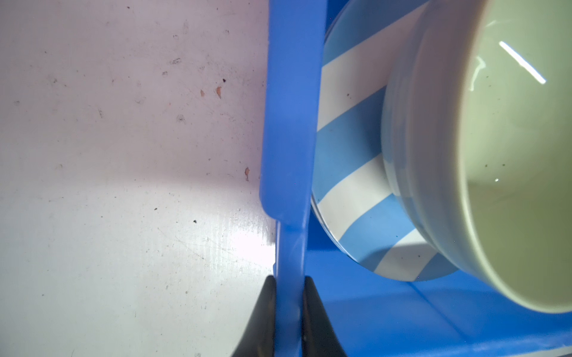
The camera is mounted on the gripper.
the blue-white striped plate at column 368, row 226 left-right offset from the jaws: 5.6 centimetres right
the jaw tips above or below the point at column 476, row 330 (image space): above
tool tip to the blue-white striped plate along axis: 4.5 centimetres
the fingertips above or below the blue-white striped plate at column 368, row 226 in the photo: below
